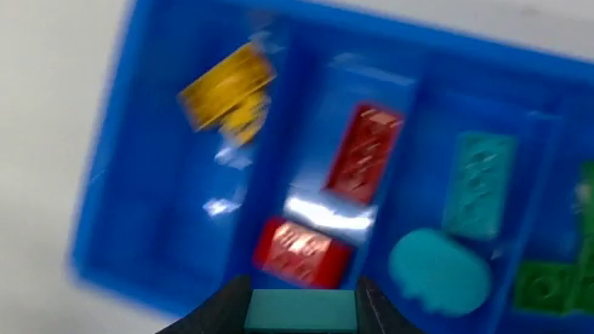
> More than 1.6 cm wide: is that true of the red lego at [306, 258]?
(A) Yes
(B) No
A
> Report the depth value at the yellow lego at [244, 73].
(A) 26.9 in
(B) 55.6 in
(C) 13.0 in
C
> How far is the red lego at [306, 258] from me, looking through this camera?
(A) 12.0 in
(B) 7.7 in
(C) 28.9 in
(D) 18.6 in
A
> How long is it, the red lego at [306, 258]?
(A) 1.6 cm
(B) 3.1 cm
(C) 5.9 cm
C
